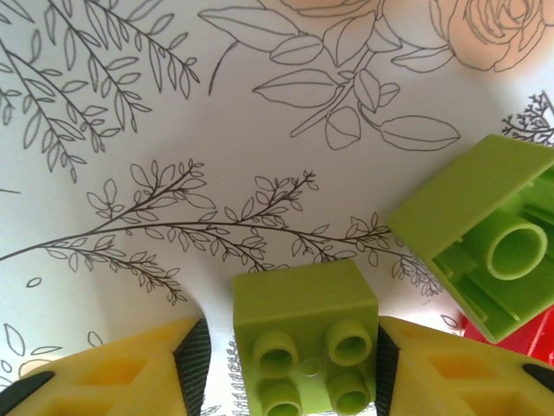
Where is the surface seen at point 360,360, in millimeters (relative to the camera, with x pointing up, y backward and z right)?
(-34, -75, 18)

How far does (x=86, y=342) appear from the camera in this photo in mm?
89

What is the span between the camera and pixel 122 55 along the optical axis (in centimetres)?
6.6

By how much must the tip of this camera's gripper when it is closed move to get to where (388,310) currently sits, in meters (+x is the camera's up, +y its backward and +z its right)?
(0.005, -0.004, 0.030)

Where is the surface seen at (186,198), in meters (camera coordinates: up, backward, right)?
(0.002, -0.078, -0.022)

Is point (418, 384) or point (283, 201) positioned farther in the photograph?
point (283, 201)

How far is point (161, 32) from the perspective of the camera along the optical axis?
0.065 metres

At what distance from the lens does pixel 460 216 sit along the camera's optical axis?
2.58 inches

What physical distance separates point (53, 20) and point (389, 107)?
0.070 meters

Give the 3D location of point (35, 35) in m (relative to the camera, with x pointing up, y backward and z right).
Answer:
(0.033, -0.063, -0.046)

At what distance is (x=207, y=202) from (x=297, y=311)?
1.27 inches

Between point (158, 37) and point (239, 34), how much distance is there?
0.62 inches

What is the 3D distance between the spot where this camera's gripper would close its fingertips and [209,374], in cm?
2.7

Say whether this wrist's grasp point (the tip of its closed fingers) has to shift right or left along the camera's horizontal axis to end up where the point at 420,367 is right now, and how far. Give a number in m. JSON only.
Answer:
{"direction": "right", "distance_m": 0.025}

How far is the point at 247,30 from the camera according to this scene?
0.067m

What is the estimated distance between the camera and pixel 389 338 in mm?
75

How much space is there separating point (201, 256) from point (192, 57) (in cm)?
4.6

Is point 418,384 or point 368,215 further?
point 368,215

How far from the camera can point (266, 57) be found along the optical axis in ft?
0.228

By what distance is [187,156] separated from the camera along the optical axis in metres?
0.075

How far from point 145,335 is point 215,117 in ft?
0.172

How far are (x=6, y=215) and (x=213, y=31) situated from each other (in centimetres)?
6.1

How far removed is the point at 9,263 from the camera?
79mm
